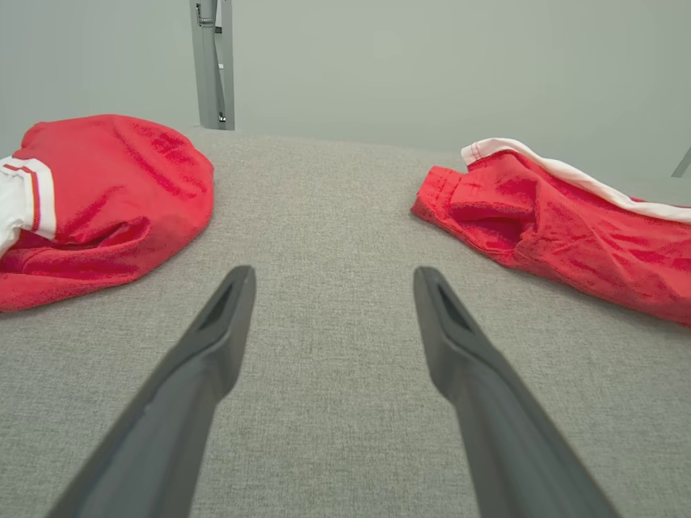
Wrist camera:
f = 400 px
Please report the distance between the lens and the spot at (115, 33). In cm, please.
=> 60.4 centimetres
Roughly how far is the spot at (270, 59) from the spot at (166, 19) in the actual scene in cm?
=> 17.3 centimetres
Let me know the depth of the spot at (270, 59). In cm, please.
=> 65.9 centimetres
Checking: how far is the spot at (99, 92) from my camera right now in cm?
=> 65.6 centimetres
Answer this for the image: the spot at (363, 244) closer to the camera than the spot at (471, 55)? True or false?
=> true
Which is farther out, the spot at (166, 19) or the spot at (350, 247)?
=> the spot at (166, 19)
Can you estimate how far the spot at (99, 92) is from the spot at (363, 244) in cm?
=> 64.1 centimetres
